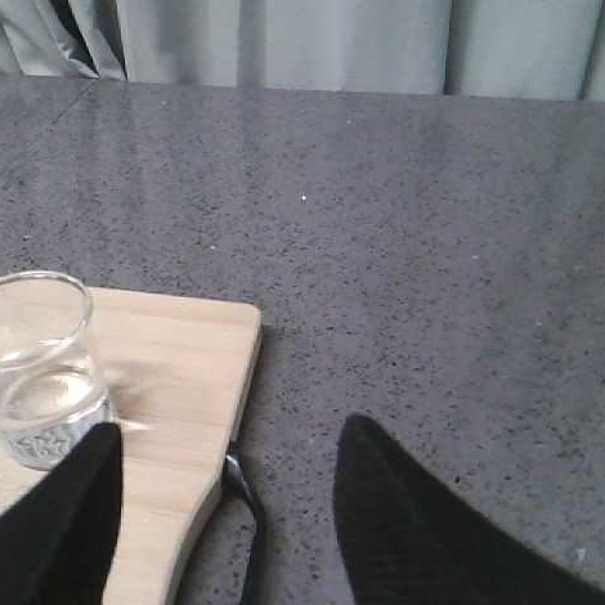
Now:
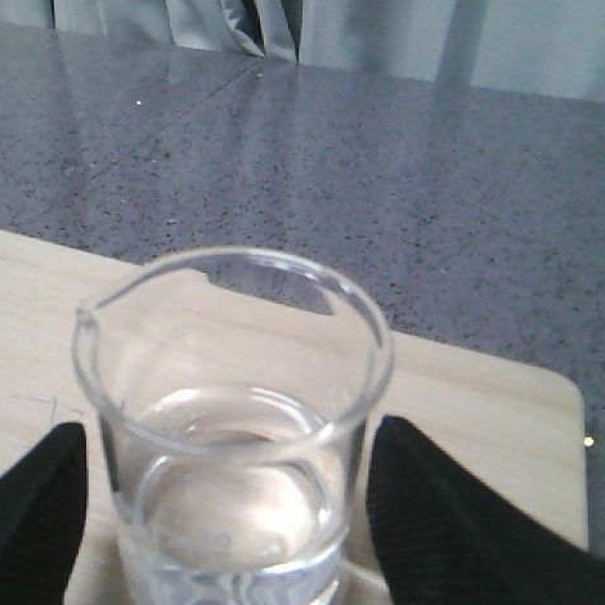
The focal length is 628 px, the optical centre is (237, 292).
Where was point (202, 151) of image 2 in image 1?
[48, 175]
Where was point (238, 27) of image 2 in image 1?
[72, 57]
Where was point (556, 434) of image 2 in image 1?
[239, 338]
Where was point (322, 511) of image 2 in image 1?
[90, 388]
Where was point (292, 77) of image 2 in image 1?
[121, 96]
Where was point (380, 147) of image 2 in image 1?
[184, 154]
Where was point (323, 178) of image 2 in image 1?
[139, 186]
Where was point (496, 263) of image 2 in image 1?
[248, 236]
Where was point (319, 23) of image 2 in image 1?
[137, 49]
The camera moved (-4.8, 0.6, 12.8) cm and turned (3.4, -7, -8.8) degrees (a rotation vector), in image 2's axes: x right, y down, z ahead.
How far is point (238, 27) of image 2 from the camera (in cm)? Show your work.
Same point in image 1: (72, 57)
Lens distortion: small
With the camera's turn undone = (72, 57) rotated by (-3.4, 7, 8.8) degrees = (187, 87)
Parallax in y = 87 - 27 = 60 px
Pixels from centre = 87 - 292 = -205 px
Depth = (focal length × move down - pixels from centre × move ahead) / parallax = (628 × 0.6 - (-205) × 12.8) / 60 = (376.8 - (-2624)) / 60 = 3000.8 / 60 = 50.0 cm
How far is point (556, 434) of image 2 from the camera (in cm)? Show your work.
Same point in image 1: (239, 338)
Lens distortion: small
With the camera's turn undone = (239, 338) rotated by (-3.4, 7, 8.8) degrees = (306, 382)
Parallax in x = 306 - 556 = -250 px
Pixels from centre = 306 - 237 = 69 px
Depth = (focal length × move right - pixels from centre × move ahead) / parallax = (628 × (-4.8) - 69 × 12.8) / (-250) = (-3014.4 - 883.2) / (-250) = -3897.6 / (-250) = 15.6 cm
